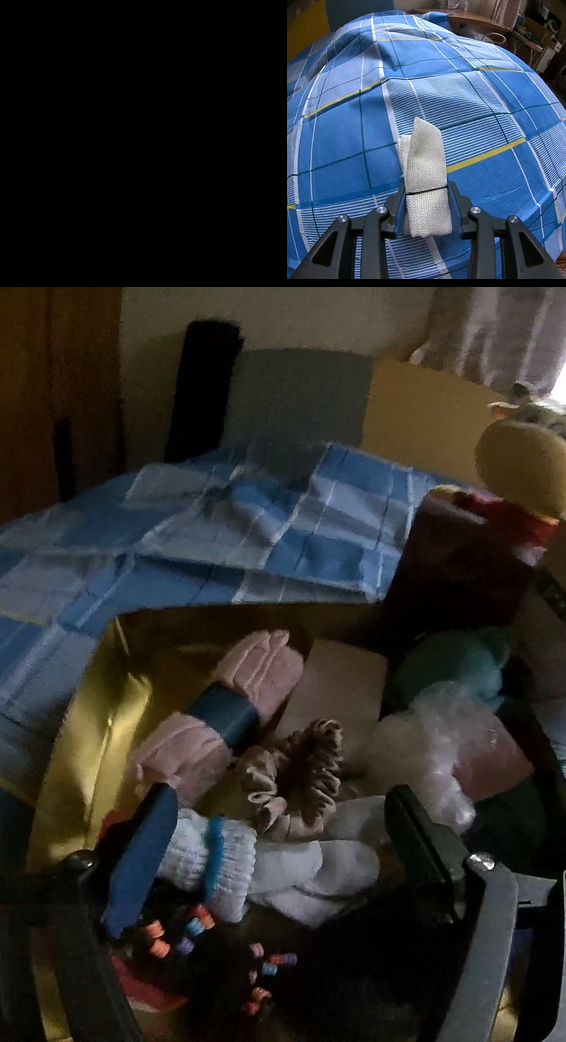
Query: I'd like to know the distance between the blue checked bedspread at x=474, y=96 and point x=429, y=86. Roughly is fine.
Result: 67 mm.
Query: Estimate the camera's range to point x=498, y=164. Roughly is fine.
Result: 137 mm.
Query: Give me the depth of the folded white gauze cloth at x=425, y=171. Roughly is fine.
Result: 105 mm.
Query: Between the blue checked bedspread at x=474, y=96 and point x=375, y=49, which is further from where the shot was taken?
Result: Point x=375, y=49.
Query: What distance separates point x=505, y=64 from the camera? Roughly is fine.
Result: 247 mm.
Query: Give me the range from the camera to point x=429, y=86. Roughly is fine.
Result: 182 mm.
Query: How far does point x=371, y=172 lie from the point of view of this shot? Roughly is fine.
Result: 132 mm.
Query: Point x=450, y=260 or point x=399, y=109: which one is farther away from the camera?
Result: Point x=399, y=109.
